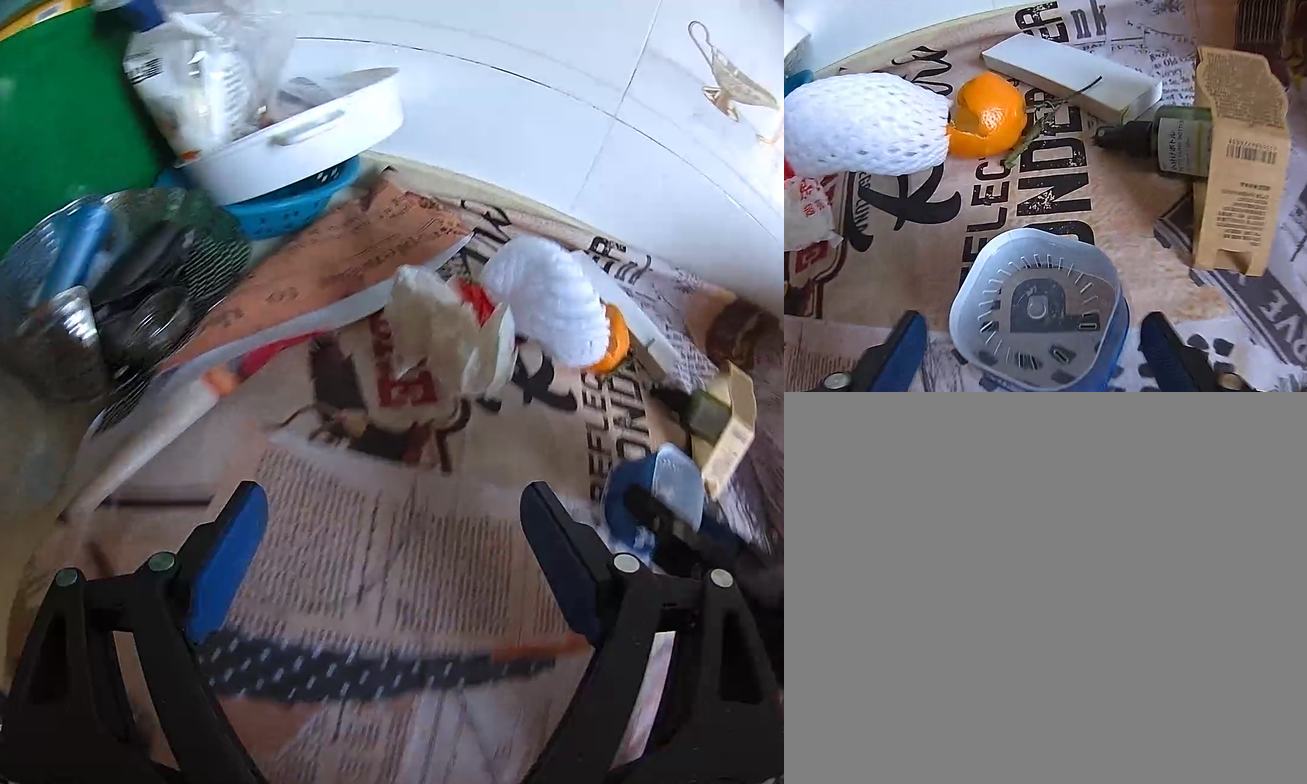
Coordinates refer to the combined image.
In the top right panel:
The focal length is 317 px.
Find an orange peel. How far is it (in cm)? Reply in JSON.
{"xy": [989, 116], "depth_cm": 16.7}
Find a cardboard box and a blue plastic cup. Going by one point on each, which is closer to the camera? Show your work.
Cardboard box: at (1241, 162), depth ≈ 10.6 cm
Blue plastic cup: at (1037, 332), depth ≈ 12.8 cm
Comparison: 10.6 < 12.8
Closer to the camera: cardboard box
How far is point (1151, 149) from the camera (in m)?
0.16
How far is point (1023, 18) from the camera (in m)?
0.26
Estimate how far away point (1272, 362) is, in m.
0.10
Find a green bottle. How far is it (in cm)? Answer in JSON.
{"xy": [1175, 142], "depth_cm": 14.2}
